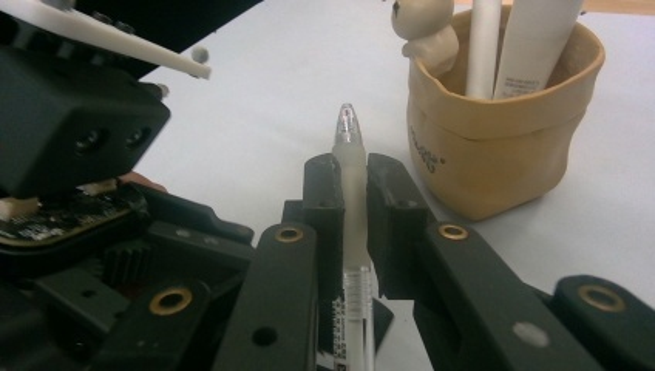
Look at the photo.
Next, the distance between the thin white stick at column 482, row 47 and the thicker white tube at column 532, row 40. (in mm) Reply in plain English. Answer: Going straight from the thin white stick at column 482, row 47 to the thicker white tube at column 532, row 40 covers 25 mm.
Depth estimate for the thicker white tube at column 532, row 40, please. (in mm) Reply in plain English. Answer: The depth of the thicker white tube at column 532, row 40 is 132 mm.
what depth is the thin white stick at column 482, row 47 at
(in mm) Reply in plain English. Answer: By my estimate, the thin white stick at column 482, row 47 is 154 mm from the camera.
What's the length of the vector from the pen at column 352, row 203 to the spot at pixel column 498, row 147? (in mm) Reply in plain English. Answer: A straight line from the pen at column 352, row 203 to the spot at pixel column 498, row 147 would be 78 mm long.
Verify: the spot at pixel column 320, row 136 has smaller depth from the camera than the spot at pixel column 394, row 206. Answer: nope
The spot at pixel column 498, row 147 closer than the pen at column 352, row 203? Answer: nope
